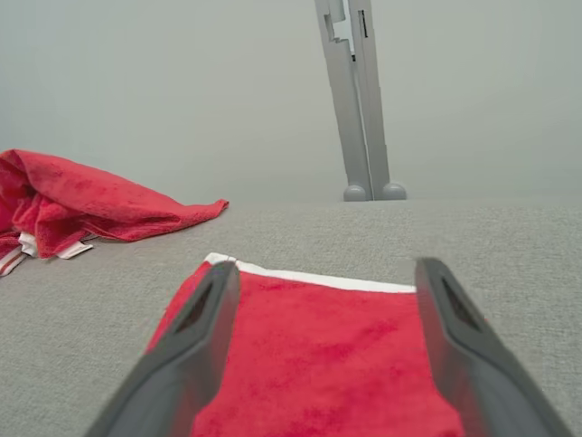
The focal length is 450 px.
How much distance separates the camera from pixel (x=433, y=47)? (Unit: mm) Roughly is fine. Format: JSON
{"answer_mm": 603}
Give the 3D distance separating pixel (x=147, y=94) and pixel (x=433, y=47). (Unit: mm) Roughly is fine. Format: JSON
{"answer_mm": 489}
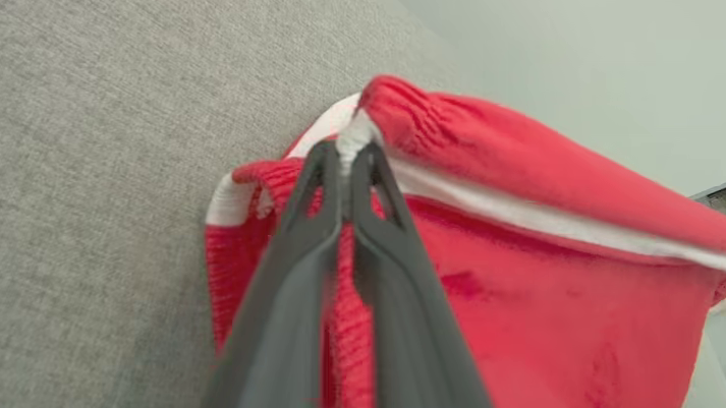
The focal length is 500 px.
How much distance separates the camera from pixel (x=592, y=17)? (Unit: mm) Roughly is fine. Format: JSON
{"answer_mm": 727}
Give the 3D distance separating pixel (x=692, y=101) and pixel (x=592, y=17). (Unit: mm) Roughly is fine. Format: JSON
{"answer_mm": 284}
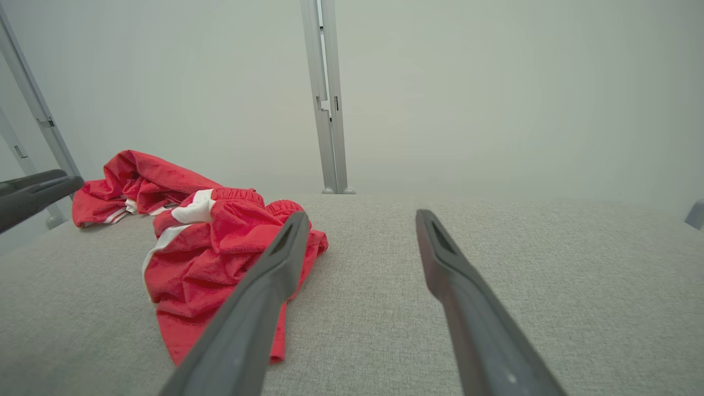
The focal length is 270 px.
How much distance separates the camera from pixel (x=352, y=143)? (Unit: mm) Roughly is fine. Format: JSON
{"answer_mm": 751}
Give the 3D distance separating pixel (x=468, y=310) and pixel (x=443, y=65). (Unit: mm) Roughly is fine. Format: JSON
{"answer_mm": 677}
